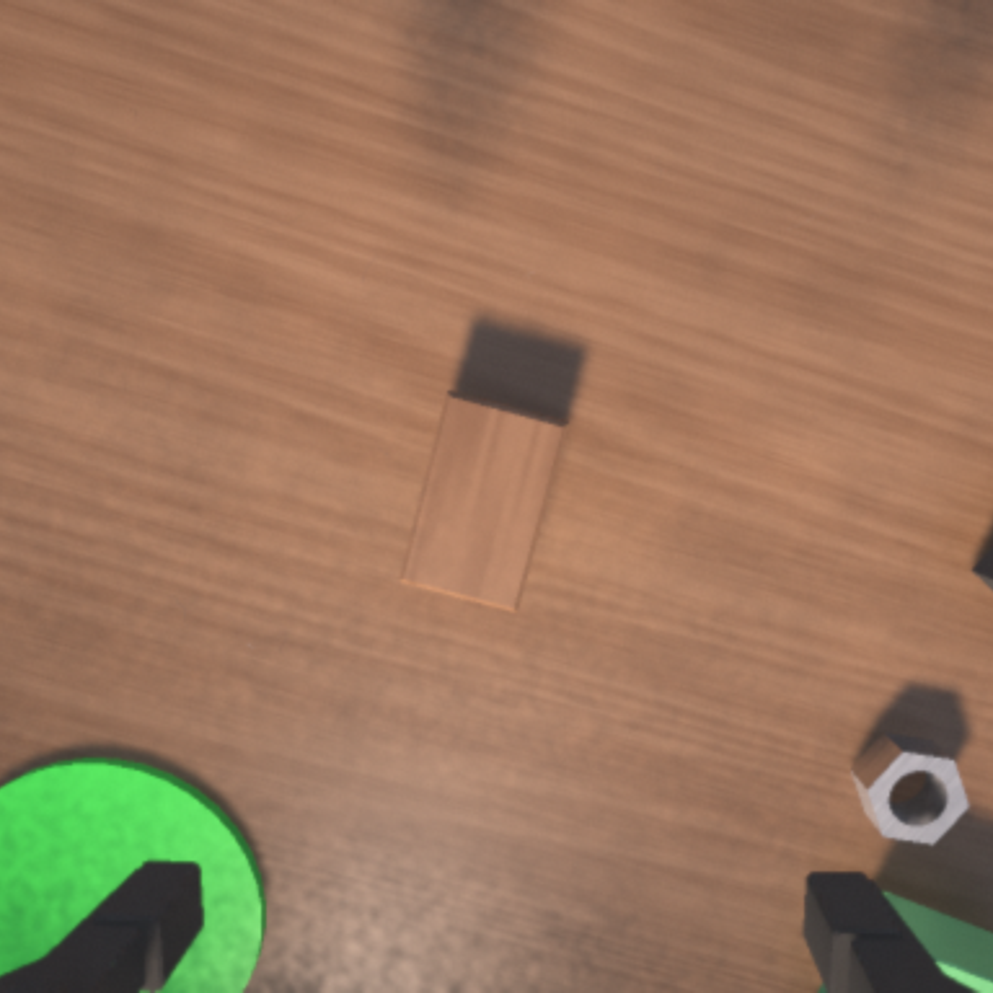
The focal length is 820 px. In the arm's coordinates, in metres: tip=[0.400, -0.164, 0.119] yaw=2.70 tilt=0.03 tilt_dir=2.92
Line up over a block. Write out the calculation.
Block: pixel (482, 500)
Where the gripper would land: (521, 665)
Offset right in the picture ≈ -0.010 m
Offset up in the picture ≈ 0.052 m
Picture right, in the arm's axes = (cos(yaw), sin(yaw)) = (cos(2.70), sin(2.70)) = (-0.904, 0.427)
Picture up, in the arm's axes = (-sin(yaw), cos(yaw)) = (-0.427, -0.904)
Move = offset right × picture right + offset up × picture up = -0.010 × (-0.904, 0.427) + 0.052 × (-0.427, -0.904) = (-0.013, -0.051) m
New position = tip + move = (0.400, -0.164) + (-0.013, -0.051) = (0.387, -0.215) m
Distance to move = √((-0.013)² + (-0.051)²) = 0.053 m
Lined up already (within 0.02 m)? 0.053 ≥ 0.02, so no
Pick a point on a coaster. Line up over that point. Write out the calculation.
Coaster: pixel (81, 854)
Where the gripper would land: (521, 665)
Offset right in the picture ≈ -0.130 m
Offset up in the picture ≈ -0.057 m
Picture right, in the arm's axes = (cos(yaw), sin(yaw)) = (cos(2.70), sin(2.70)) = (-0.904, 0.427)
Picture up, in the arm's axes = (-sin(yaw), cos(yaw)) = (-0.427, -0.904)
Move = offset right × picture right + offset up × picture up = -0.130 × (-0.904, 0.427) + (-0.057) × (-0.427, -0.904) = (0.142, -0.004) m
New position = tip + move = (0.400, -0.164) + (0.142, -0.004) = (0.542, -0.168) m
Distance to move = √(0.142² + (-0.004)²) = 0.142 m
Lined up already (within 0.02 m)? 0.142 ≥ 0.02, so no
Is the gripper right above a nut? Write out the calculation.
Nut: pixel (924, 805)
Where the gripper would land: (521, 665)
Offset right in the picture ≈ 0.119 m
Offset up in the picture ≈ -0.040 m
Picture right, in the arm's axes = (cos(yaw), sin(yaw)) = (cos(2.70), sin(2.70)) = (-0.904, 0.427)
Picture up, in the arm's axes = (-sin(yaw), cos(yaw)) = (-0.427, -0.904)
Move = offset right × picture right + offset up × picture up = 0.119 × (-0.904, 0.427) + (-0.040) × (-0.427, -0.904) = (-0.090, 0.087) m
New position = tip + move = (0.400, -0.164) + (-0.090, 0.087) = (0.310, -0.077) m
Distance to move = √((-0.090)² + 0.087²) = 0.125 m
Lined up (within 0.02 m)? 0.125 ≥ 0.02, so no
